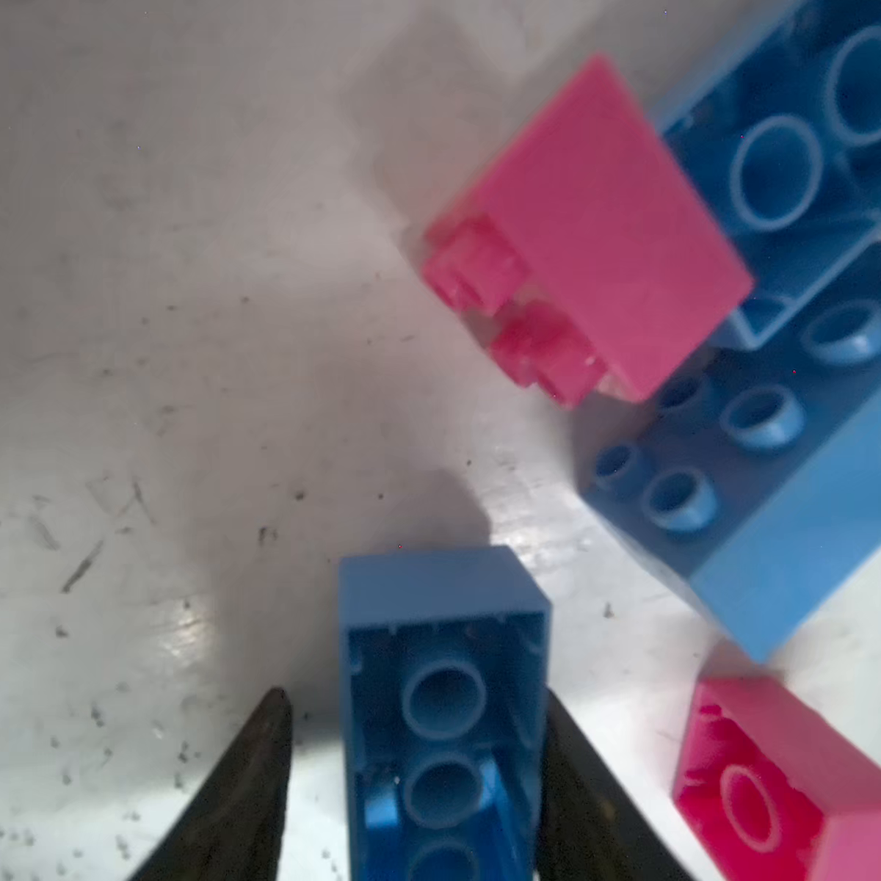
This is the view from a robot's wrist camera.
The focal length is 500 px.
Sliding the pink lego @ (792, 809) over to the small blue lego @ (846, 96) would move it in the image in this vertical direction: up.
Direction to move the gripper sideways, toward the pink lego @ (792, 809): right.
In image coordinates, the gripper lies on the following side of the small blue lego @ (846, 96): left.
